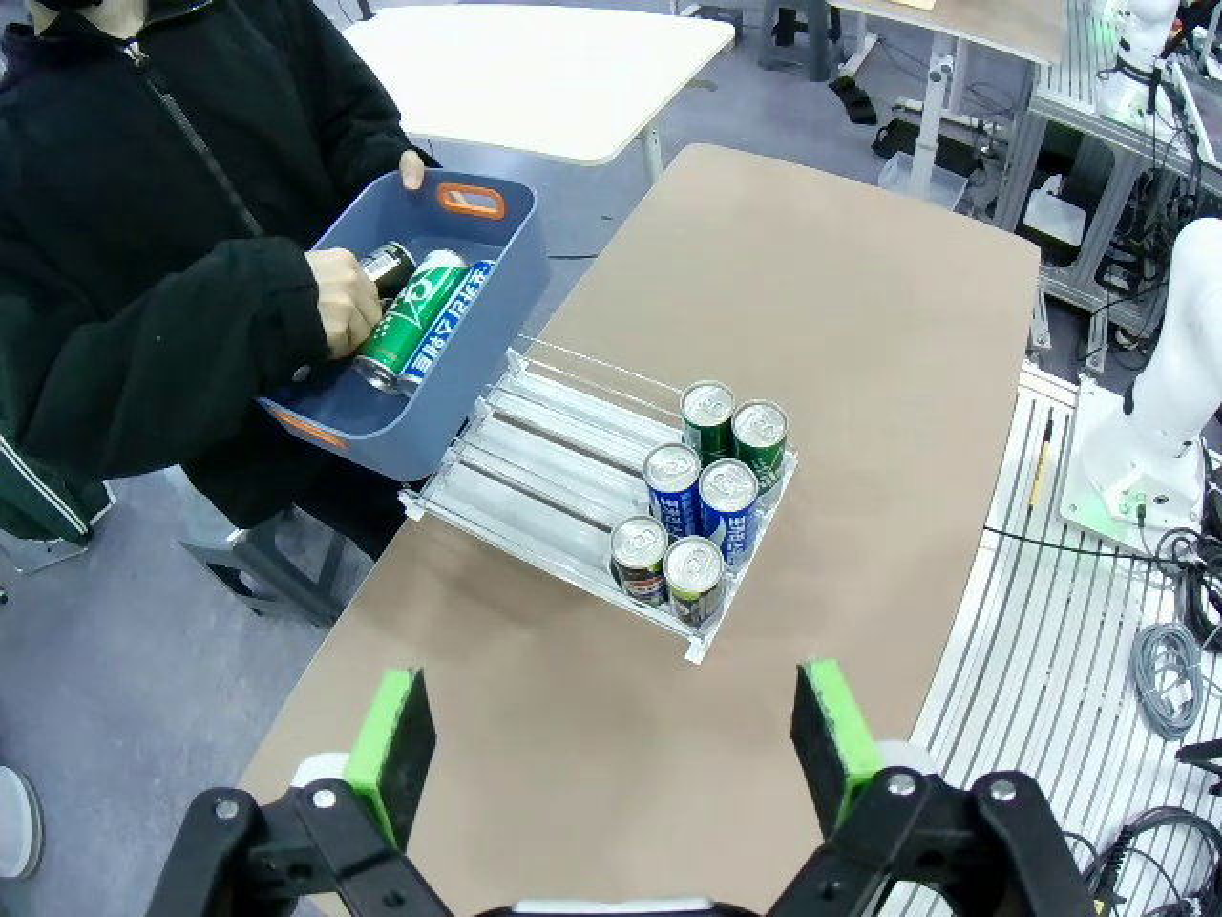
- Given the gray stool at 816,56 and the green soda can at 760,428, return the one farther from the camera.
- The gray stool.
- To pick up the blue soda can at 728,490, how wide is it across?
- ~4.5cm.
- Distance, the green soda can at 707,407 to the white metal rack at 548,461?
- ~22.9cm.
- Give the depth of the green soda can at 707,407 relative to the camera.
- ~62.9cm.
